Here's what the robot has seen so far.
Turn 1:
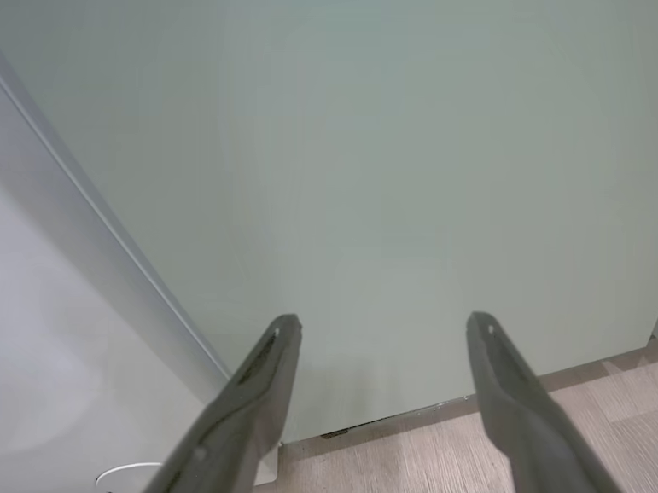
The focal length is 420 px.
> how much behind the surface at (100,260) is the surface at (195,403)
about 8.5 cm
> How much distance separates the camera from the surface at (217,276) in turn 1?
about 30.6 cm
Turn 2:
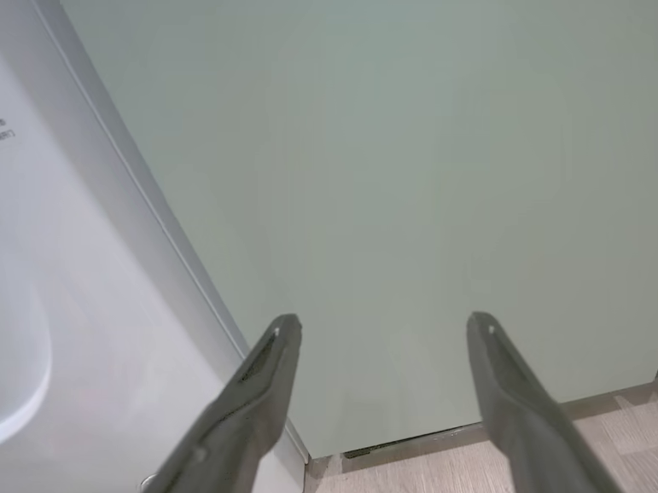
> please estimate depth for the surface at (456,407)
about 44.3 cm
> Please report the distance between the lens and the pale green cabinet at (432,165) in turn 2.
about 29.4 cm
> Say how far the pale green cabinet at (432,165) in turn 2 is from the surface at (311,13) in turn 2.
about 11.8 cm
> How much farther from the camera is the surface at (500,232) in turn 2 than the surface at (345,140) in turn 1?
6.9 cm
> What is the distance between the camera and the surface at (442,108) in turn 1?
about 24.9 cm
